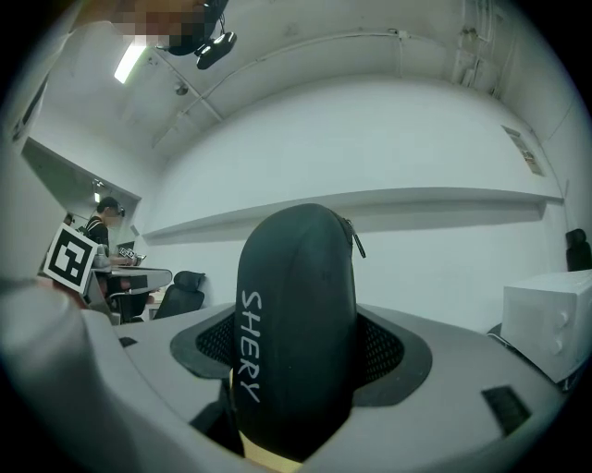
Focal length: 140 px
Let me know the depth of point (403, 203). Use centimeters. Leave out the unit.
=> 66.1
Is point (245, 187) nearer the camera than point (376, 298), or is it the reverse?
=> point (376, 298)
Camera-to-point (392, 259) range (centimeters)? Leave out the unit.
=> 62.1
Would point (218, 162) be more than 300 cm from the camera in this shot?
=> nope
how far between point (392, 259) and point (194, 148)
Use centimeters. Leave out the unit.
=> 262.8
Give the depth of point (194, 148) relative to the camera. Use centimeters. Leave out the unit.
=> 160.3
